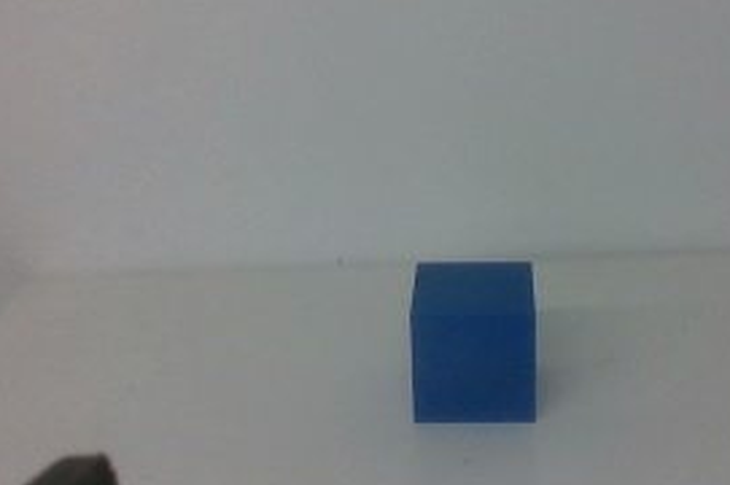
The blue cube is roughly 4.8cm across.
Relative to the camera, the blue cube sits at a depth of 48.7cm.
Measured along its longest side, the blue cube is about 7.0cm.
